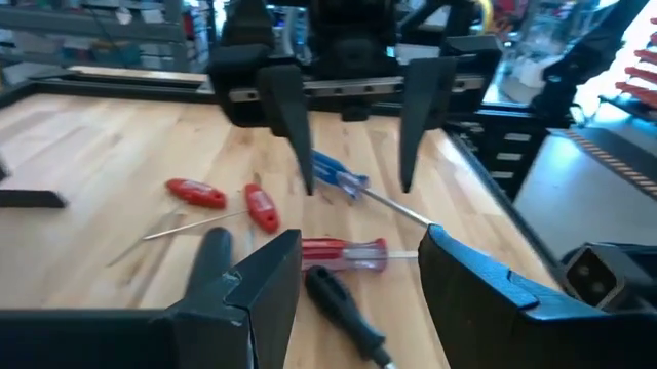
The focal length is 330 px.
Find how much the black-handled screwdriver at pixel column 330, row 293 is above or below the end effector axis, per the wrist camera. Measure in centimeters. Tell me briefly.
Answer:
Should be 10.4 centimetres down.
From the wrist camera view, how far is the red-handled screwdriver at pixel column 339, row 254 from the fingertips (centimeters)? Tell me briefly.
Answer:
17.9 centimetres, roughly.
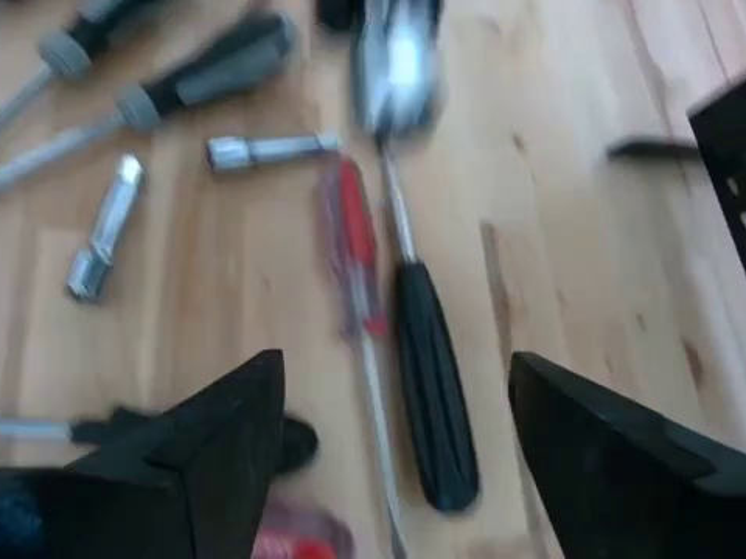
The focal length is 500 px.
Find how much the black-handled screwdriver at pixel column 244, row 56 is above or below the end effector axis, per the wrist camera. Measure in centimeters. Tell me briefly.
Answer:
Should be 7.4 centimetres up.
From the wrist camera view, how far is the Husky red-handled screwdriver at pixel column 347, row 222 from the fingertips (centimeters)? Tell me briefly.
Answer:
13.9 centimetres, roughly.
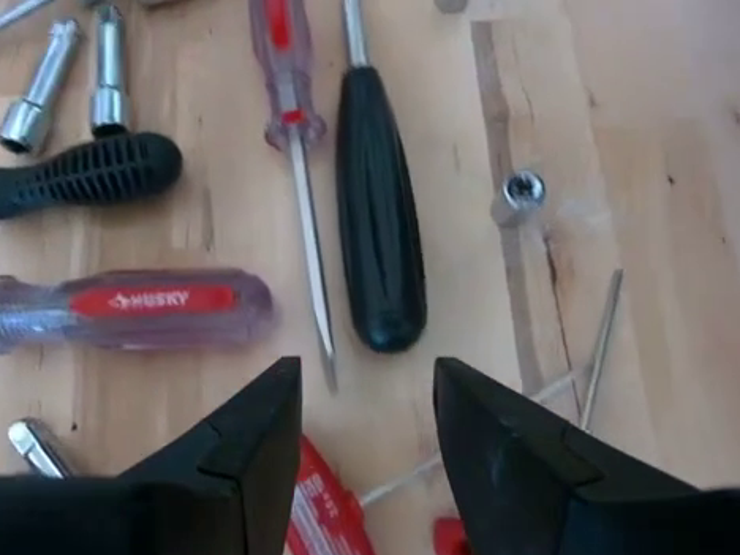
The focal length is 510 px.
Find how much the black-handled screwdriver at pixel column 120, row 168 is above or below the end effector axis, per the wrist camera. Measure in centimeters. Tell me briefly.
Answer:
Should be 3.0 centimetres up.
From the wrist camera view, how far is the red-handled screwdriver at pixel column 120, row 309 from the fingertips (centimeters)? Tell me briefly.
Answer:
10.6 centimetres, roughly.
